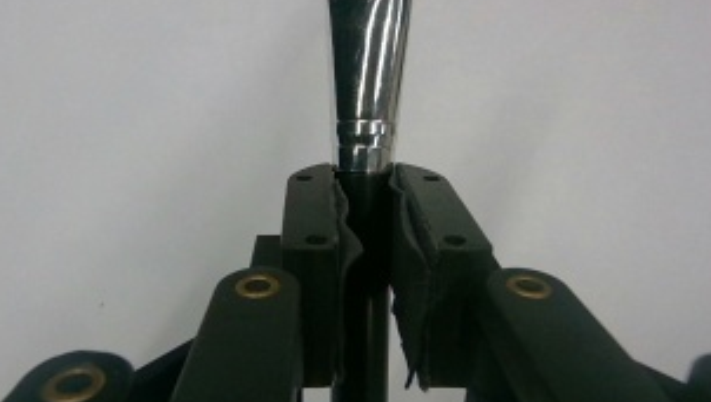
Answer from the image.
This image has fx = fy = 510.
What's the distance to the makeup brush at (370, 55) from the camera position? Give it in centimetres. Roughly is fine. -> 9 cm
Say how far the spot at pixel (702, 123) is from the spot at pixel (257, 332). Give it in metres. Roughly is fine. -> 0.22 m
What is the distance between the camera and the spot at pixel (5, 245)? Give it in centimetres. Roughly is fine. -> 17 cm
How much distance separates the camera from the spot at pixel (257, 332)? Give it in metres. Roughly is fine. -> 0.06 m
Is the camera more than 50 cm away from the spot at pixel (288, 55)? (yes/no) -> no
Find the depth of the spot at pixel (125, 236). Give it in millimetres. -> 178 mm
